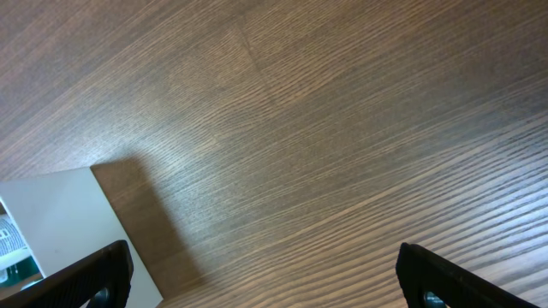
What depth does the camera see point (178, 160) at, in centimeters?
31.3 cm
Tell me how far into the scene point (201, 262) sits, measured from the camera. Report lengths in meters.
0.319 m
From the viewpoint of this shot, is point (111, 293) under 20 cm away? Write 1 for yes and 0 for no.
1
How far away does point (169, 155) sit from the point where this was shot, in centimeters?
31.4 cm
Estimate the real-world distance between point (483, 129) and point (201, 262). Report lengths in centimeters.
31.8 cm
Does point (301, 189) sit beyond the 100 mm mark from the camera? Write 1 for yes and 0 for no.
1
